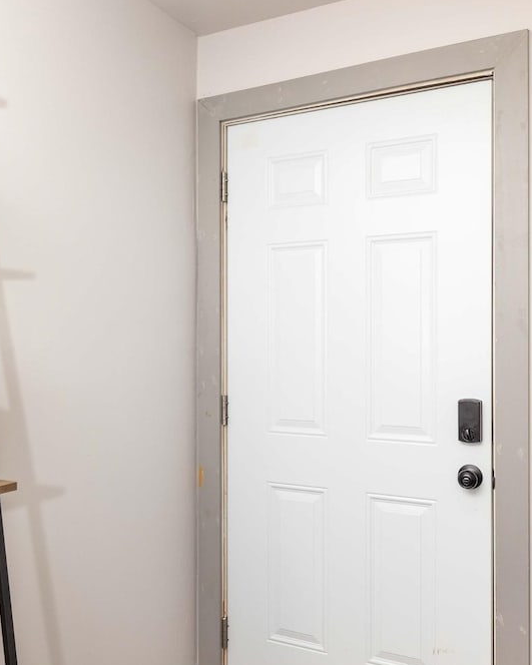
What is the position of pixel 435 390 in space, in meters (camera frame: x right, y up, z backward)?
(0.51, -0.17, -2.01)

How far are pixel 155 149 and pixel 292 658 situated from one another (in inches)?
69.4

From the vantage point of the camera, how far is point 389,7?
210 centimetres

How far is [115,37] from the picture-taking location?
2.08 metres

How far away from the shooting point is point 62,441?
72.8 inches

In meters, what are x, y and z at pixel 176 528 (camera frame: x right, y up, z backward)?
(-0.31, -0.68, -2.29)

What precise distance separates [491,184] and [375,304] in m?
0.49

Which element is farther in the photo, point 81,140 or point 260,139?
point 260,139

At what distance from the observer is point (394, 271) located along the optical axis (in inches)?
82.3

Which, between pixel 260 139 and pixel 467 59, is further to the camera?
pixel 260 139

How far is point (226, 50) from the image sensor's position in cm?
238

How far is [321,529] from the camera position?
218cm

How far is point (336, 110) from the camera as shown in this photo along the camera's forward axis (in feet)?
7.19

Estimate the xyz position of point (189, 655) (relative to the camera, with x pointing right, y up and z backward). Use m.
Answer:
(-0.27, -1.14, -2.33)

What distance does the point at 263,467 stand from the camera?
228 cm

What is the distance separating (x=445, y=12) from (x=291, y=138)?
1.96ft

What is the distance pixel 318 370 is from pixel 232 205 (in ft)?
2.14

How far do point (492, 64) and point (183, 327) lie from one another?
1.27 m

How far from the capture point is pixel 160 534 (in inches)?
87.4

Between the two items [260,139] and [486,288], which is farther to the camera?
[260,139]

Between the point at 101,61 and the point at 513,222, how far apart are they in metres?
1.29
